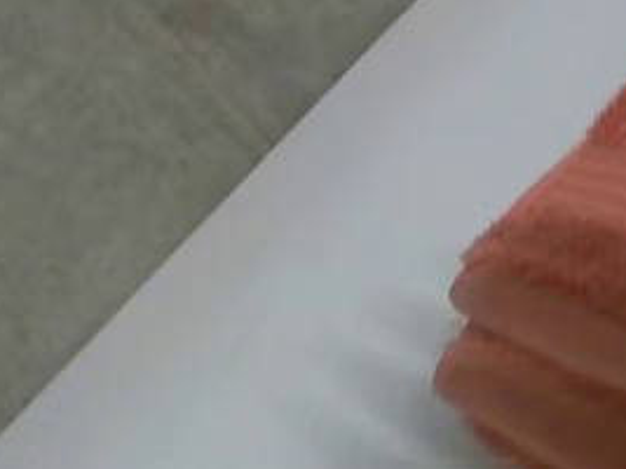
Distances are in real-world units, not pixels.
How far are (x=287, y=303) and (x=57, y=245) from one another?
0.814 feet

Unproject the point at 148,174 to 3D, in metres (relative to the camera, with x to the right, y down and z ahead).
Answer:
(-0.110, -0.041, 0.627)

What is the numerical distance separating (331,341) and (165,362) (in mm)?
149

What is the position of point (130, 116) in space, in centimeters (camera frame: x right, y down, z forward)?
(-12.2, -8.0, 61.8)

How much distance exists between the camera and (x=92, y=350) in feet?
1.971

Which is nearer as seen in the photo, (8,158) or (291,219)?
(291,219)

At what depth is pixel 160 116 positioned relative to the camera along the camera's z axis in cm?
62.6

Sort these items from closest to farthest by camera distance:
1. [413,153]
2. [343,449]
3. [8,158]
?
[343,449] < [413,153] < [8,158]

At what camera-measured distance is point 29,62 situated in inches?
23.28

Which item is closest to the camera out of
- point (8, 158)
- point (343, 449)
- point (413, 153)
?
point (343, 449)

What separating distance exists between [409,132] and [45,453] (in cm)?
25.7

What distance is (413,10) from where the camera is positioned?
66.0 centimetres

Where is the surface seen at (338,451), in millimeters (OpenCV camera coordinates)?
(8, 68, 299)

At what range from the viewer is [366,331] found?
0.343 metres

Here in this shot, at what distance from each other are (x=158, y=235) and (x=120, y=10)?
0.503 feet

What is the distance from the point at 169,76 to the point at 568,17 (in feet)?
0.964

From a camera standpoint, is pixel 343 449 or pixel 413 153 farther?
pixel 413 153

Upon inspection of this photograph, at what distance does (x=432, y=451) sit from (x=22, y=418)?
0.404m

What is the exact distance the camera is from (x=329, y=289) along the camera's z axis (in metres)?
0.395

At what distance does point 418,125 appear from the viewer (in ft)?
1.532

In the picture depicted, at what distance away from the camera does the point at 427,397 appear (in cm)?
28.5

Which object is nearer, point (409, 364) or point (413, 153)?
point (409, 364)

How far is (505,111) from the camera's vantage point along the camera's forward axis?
1.311 feet
